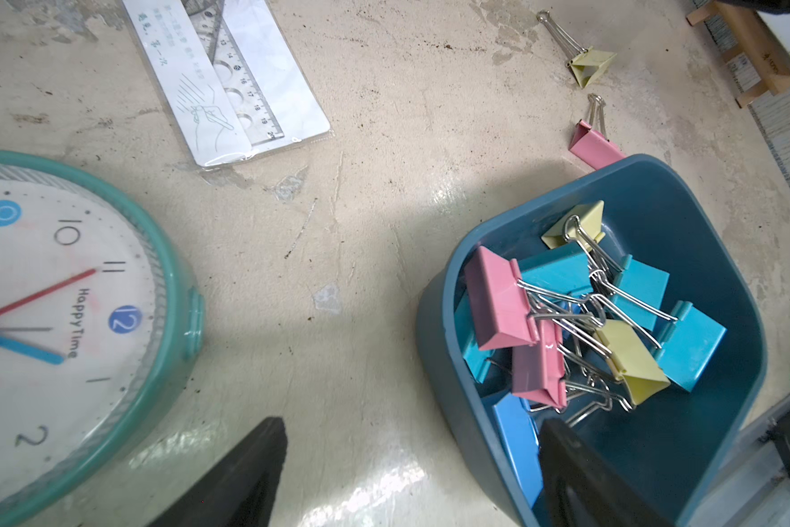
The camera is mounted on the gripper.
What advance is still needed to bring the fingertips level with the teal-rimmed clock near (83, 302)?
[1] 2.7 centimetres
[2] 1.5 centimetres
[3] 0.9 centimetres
1
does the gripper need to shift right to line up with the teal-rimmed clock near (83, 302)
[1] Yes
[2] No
2
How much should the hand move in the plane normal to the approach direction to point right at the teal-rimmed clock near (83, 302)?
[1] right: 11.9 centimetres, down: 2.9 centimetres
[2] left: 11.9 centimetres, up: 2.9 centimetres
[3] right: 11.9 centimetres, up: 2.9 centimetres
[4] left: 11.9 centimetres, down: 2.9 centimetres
2
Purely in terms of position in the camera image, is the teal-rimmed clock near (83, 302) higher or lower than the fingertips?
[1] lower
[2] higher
2
